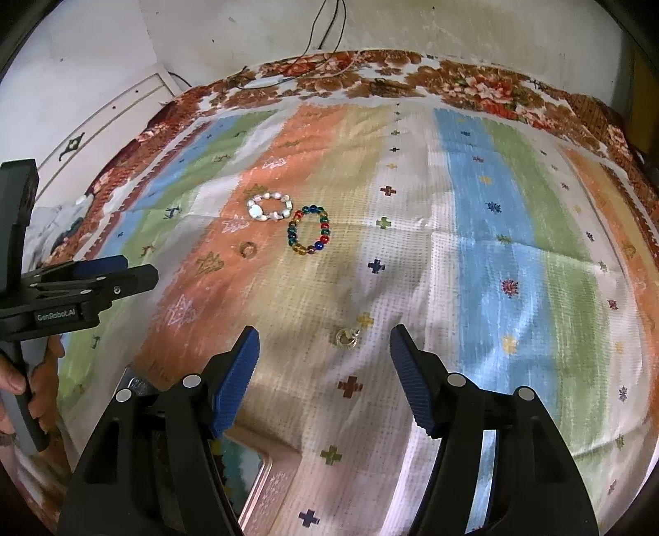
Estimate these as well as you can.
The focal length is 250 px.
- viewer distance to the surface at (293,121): 47 cm.
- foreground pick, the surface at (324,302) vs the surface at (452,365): The surface at (452,365).
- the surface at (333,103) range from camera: 52 cm.
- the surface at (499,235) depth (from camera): 24 cm.
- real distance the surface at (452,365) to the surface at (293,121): 52 cm.
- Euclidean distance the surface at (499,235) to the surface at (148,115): 128 cm.
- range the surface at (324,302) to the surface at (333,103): 52 cm.
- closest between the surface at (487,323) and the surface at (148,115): The surface at (487,323).
